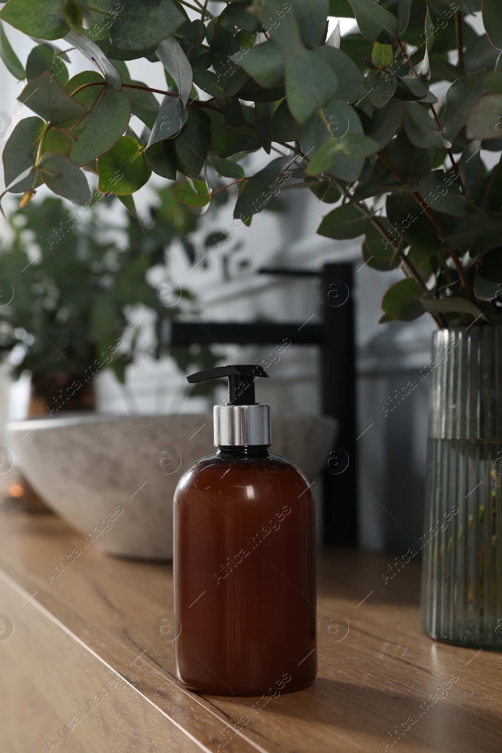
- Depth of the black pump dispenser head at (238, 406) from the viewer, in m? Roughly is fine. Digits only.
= 0.57
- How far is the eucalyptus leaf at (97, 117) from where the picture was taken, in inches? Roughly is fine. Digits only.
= 21
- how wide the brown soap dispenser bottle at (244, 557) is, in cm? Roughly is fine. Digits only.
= 7
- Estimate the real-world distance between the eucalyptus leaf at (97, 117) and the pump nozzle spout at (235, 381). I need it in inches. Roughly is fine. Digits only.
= 6
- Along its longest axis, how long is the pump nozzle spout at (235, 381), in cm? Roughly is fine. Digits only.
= 4
